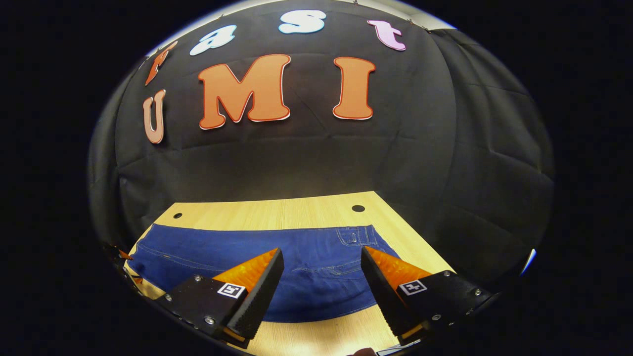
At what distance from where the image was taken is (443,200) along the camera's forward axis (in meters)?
0.547

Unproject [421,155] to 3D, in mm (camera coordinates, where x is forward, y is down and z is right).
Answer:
(538, -120, 427)

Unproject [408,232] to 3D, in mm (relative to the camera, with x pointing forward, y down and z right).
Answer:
(404, 175, 278)

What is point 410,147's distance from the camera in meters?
0.546

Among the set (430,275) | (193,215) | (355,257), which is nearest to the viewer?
(430,275)

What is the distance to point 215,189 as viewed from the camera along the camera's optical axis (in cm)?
51.7

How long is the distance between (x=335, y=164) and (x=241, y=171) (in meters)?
0.332

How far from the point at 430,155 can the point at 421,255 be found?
0.445m

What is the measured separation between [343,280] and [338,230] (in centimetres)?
18.2

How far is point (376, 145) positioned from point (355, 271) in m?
0.469

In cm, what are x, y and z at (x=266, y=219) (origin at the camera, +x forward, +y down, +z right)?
(47.7, 13.9, -16.5)

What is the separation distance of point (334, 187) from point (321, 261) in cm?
33.3

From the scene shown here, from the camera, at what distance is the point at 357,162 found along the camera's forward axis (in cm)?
56.0

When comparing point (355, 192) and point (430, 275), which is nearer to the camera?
point (430, 275)

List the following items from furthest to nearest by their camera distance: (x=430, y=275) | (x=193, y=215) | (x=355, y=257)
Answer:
(x=193, y=215) → (x=355, y=257) → (x=430, y=275)

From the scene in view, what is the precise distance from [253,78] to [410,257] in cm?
71.3

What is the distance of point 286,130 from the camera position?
17.89 inches

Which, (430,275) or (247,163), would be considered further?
(247,163)

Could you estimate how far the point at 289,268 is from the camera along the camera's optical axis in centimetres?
30.2

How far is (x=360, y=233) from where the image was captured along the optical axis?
1.378 feet

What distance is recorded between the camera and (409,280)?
0.071 metres

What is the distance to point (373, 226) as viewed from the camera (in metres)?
0.444

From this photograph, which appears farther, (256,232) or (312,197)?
(312,197)
